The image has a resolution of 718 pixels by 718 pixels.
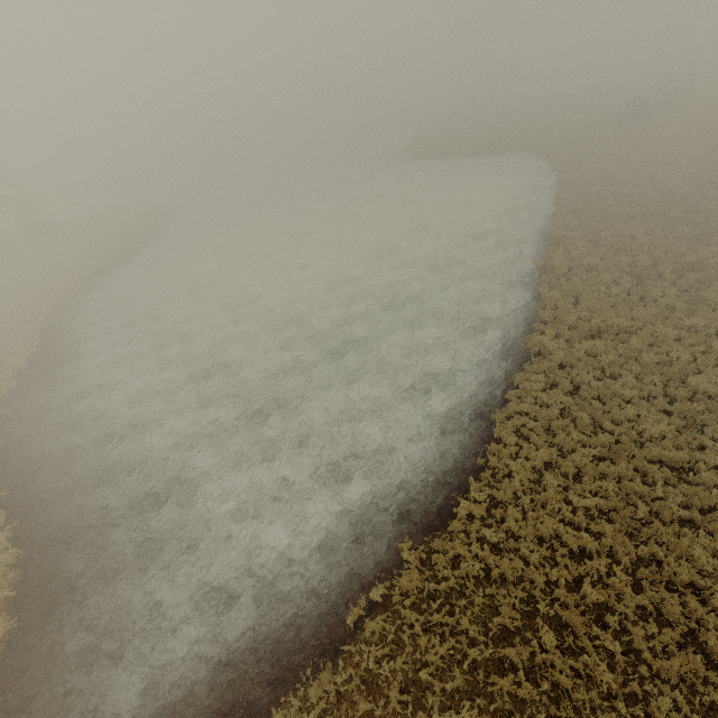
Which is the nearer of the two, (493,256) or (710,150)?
(493,256)

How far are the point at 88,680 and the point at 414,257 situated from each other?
25696mm

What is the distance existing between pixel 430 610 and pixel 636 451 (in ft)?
27.0

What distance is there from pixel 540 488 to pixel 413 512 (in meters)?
3.94

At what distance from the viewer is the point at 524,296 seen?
64.4 feet

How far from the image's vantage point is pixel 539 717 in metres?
7.57

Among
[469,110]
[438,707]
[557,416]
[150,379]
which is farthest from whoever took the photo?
[469,110]

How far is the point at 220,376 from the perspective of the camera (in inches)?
751

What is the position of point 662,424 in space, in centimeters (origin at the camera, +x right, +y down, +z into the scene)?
(988, 214, 1169)

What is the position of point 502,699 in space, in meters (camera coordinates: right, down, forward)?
(3.19, 7.58, 8.00)

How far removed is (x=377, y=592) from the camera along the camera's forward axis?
9688 mm

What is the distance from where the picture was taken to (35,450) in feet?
55.2

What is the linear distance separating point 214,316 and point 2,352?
14566 mm

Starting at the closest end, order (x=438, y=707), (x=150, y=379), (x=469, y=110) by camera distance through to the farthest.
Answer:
(x=438, y=707) → (x=150, y=379) → (x=469, y=110)

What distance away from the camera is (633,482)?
10586 millimetres

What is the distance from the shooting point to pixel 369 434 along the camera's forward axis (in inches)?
572

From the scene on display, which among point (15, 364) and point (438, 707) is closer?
point (438, 707)

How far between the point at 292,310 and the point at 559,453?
55.8 feet

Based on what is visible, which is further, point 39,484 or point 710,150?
point 710,150
